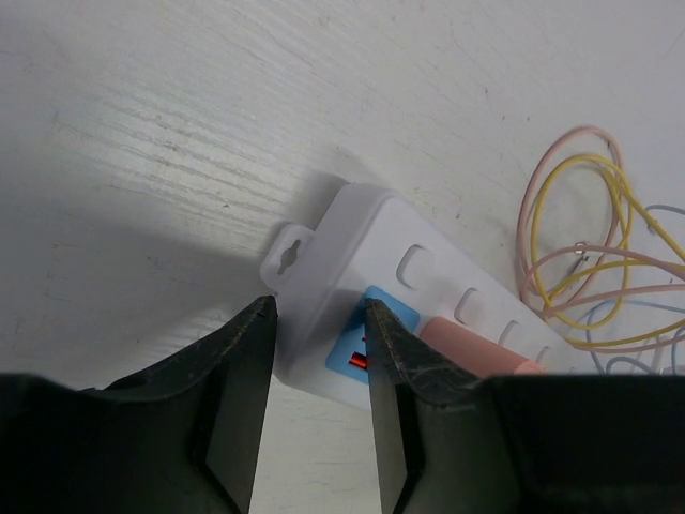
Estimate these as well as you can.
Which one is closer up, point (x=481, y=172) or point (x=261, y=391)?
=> Point (x=261, y=391).
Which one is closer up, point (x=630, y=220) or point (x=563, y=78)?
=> Point (x=563, y=78).
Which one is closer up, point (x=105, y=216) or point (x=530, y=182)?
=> Point (x=105, y=216).
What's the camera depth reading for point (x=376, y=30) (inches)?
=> 6.3 inches.
